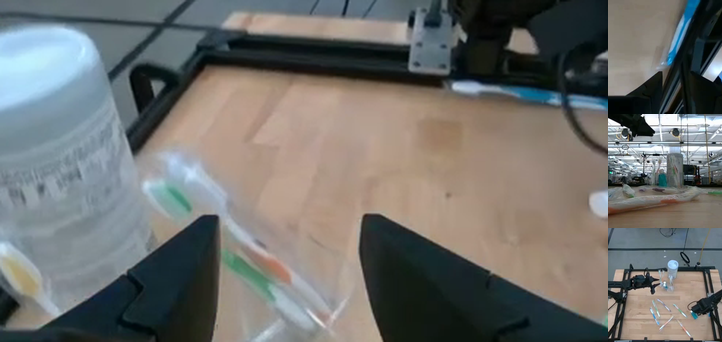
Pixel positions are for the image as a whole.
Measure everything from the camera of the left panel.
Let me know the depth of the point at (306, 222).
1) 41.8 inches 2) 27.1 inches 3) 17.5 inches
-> 3) 17.5 inches
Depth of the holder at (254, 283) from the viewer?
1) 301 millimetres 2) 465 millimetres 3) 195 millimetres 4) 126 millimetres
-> 1) 301 millimetres
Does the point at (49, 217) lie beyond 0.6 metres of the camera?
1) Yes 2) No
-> 2) No
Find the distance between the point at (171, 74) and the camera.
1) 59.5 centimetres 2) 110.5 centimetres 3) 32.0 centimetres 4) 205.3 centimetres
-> 1) 59.5 centimetres
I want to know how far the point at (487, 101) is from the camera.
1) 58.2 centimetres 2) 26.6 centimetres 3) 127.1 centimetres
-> 1) 58.2 centimetres
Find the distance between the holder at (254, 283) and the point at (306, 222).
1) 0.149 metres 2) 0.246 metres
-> 1) 0.149 metres
